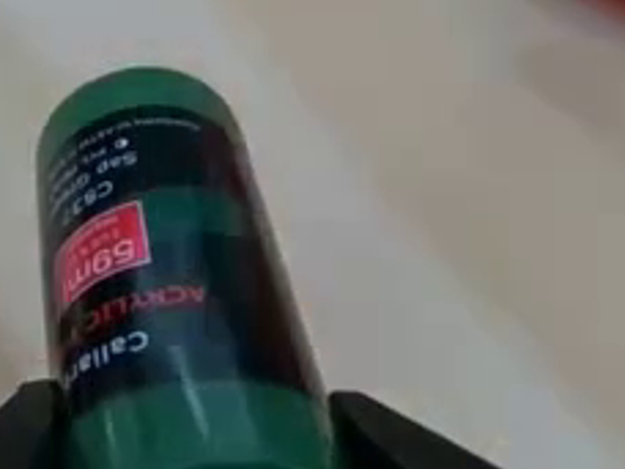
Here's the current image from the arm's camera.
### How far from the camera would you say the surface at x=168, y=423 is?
It's 3.2 inches away.

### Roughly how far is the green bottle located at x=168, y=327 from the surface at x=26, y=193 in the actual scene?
Best guess: 5.4 inches.

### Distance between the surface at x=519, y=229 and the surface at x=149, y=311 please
I'd say 5.8 inches.

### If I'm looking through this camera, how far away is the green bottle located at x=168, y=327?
Its depth is about 3.5 inches.

